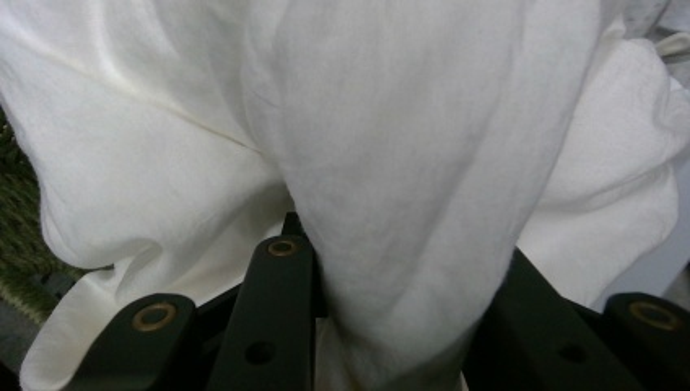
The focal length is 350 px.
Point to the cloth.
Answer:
[391, 227]

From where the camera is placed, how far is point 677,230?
0.830ft

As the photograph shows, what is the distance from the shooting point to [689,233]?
9.94 inches

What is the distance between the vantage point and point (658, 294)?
10.01 inches

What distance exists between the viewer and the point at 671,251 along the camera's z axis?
254 millimetres
